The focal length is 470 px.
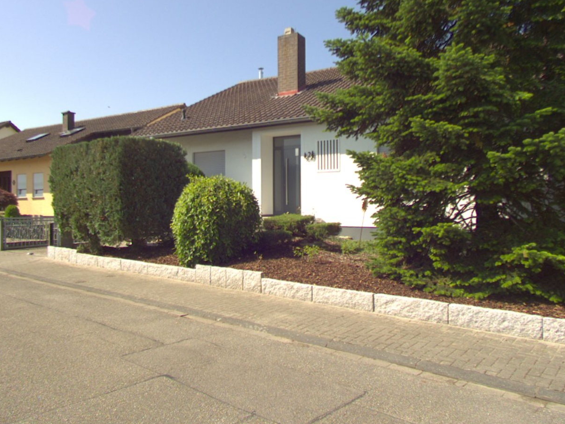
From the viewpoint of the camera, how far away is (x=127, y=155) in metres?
10.5

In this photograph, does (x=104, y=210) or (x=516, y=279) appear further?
(x=104, y=210)

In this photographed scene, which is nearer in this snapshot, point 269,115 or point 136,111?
point 269,115

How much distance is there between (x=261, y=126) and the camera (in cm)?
1401

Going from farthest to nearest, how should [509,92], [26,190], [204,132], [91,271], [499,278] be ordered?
[26,190] → [204,132] → [91,271] → [499,278] → [509,92]

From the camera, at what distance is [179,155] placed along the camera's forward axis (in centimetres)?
1174

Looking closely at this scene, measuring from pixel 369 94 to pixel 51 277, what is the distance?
285 inches

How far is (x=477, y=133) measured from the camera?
20.2 ft

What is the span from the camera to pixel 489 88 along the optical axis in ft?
19.5

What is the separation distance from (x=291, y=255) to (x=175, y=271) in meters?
2.43

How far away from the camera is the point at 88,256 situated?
11048mm

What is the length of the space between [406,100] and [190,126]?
9.25 metres

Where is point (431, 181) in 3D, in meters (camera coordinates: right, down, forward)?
(1.95, -0.39, 6.35)

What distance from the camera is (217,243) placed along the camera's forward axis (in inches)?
366

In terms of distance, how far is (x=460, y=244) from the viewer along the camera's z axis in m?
6.88

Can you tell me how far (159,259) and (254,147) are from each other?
5360 mm

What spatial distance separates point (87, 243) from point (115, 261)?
5.97 ft

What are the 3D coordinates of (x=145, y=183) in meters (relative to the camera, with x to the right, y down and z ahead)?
(-3.22, -0.66, 10.76)

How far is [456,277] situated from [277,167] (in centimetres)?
868

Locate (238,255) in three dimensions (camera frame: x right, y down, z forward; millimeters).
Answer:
(-926, 882, 9769)

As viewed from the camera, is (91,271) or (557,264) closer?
(557,264)

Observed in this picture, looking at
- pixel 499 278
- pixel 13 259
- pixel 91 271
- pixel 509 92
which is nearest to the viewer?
pixel 509 92

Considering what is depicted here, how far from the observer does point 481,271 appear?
22.0ft
